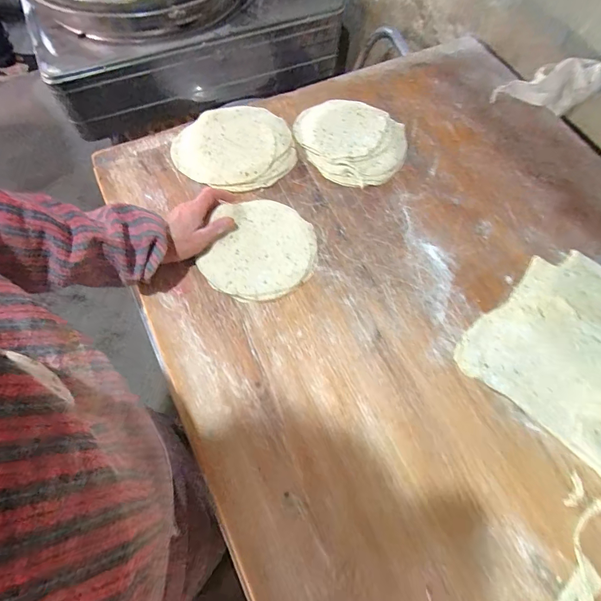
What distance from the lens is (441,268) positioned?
0.554 meters

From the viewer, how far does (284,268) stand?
530 mm

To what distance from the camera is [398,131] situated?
0.638 metres

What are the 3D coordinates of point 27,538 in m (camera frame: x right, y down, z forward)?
(-0.118, 0.103, 0.166)

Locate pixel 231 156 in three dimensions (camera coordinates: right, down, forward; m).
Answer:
(-0.111, -0.235, 0.597)

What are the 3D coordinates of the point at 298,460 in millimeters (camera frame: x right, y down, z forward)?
(-2, 189, 451)

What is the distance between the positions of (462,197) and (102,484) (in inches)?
24.17

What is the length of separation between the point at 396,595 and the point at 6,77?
2798 millimetres

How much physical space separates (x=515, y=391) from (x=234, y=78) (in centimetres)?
107.7

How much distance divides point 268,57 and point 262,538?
117.6cm

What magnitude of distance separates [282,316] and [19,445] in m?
0.361

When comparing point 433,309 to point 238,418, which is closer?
point 238,418

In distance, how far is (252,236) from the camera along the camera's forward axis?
0.549 m

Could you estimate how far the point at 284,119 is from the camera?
0.652 m

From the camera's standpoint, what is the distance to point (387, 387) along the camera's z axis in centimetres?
48.9

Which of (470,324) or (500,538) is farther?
(470,324)

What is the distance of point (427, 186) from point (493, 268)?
6.84 inches

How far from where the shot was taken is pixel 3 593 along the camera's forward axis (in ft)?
0.498

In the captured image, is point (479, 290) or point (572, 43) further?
point (572, 43)

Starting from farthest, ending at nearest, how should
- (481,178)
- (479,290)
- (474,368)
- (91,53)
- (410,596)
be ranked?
1. (91,53)
2. (481,178)
3. (479,290)
4. (474,368)
5. (410,596)

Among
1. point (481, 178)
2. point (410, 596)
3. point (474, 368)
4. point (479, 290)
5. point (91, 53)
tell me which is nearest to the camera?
point (410, 596)

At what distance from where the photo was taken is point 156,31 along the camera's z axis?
3.009 ft

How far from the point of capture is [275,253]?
0.540 metres
